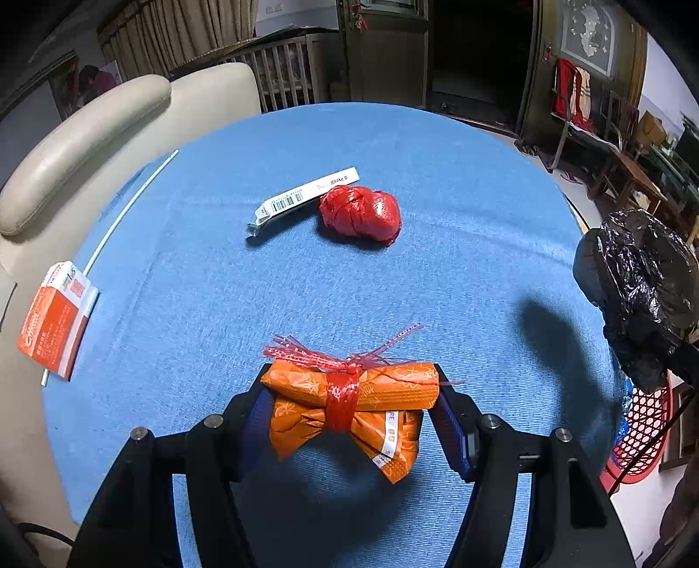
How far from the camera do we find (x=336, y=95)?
1.56 metres

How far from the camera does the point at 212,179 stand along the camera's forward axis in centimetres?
35.3

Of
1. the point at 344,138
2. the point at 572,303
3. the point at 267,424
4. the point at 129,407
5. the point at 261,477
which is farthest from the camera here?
the point at 344,138

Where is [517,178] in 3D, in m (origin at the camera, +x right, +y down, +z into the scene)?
(0.247, -0.177, 0.306)

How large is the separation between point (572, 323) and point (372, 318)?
185 millimetres

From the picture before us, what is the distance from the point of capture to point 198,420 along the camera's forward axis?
0.16 metres

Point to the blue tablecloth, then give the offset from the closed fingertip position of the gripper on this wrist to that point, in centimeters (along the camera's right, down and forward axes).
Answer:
(393,144), offset (6.9, -27.6, 23.2)

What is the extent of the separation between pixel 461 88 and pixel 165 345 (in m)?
3.88

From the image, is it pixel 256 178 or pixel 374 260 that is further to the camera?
pixel 256 178

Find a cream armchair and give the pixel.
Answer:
[88, 130]

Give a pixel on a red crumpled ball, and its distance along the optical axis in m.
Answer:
[360, 214], 0.221 m

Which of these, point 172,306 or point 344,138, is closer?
point 172,306

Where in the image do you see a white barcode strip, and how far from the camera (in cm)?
(305, 196), 23.9 cm

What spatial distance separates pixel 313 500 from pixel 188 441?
0.11m

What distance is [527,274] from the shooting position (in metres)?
0.21

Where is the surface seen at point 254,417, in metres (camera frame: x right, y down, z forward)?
(-0.032, 0.039, 0.080)

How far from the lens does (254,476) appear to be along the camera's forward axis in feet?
0.46

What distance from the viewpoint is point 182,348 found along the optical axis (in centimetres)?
19.6

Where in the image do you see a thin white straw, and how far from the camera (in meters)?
(129, 204), 0.361 meters

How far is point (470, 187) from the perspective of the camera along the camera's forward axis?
290 millimetres

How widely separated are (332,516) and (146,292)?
28.0cm

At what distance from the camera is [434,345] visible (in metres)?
0.18
